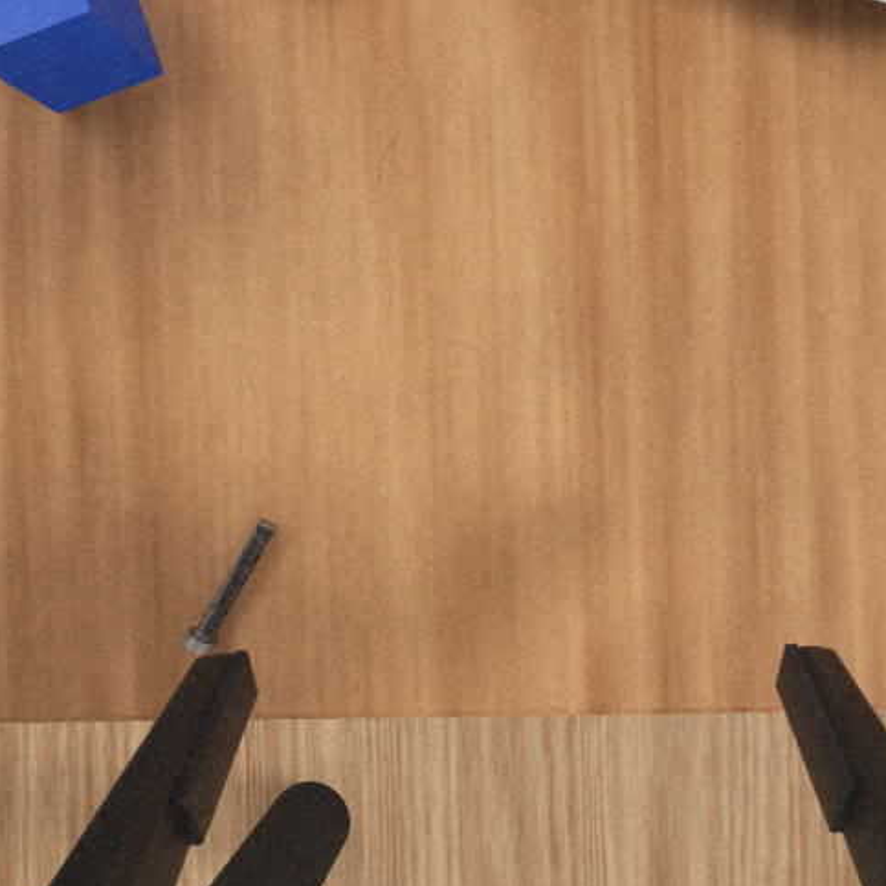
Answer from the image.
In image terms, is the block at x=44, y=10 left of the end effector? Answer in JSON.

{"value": true}

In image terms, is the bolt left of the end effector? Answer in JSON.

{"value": true}

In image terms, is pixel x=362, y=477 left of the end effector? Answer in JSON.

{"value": true}

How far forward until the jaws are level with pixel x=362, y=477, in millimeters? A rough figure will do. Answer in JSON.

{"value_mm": 56}

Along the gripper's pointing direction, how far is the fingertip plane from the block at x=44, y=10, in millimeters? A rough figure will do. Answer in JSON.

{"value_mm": 80}

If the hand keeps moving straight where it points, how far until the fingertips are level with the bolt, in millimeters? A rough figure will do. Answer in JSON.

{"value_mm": 43}

